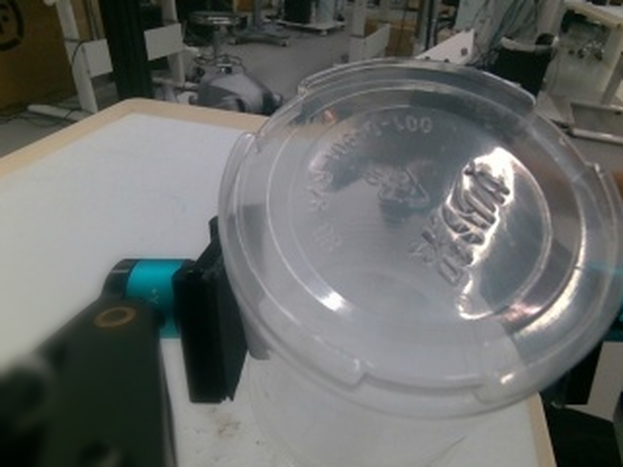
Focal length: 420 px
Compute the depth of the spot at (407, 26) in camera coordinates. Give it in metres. 3.28
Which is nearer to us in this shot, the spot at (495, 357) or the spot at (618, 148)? spot at (495, 357)
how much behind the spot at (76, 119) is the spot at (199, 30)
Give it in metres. 0.97
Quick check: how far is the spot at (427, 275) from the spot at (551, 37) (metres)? 3.12
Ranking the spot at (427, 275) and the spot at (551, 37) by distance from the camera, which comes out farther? spot at (551, 37)
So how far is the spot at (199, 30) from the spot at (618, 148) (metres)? 2.92
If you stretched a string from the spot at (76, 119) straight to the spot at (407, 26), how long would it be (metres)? 2.47
